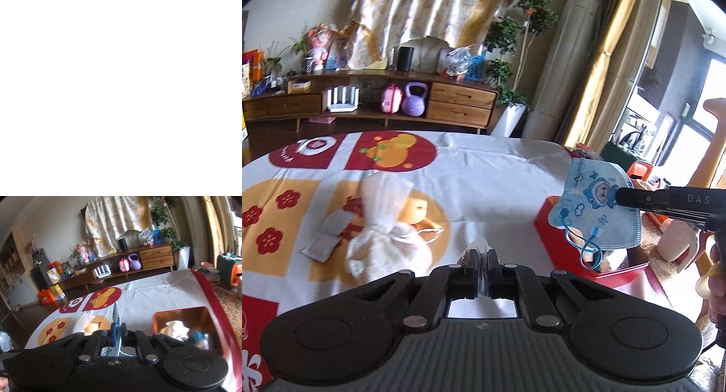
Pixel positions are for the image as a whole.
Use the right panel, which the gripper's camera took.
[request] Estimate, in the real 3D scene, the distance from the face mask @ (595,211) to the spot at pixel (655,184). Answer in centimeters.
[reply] 280.4 cm
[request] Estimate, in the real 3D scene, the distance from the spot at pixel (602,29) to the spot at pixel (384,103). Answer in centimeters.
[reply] 179.3 cm
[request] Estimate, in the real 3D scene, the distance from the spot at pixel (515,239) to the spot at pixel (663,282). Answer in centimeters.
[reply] 39.2 cm
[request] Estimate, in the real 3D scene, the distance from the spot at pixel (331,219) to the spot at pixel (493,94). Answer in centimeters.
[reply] 160.2 cm
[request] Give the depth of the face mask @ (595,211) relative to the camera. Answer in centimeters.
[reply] 20.9 cm
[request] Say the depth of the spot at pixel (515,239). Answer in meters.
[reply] 0.382 m
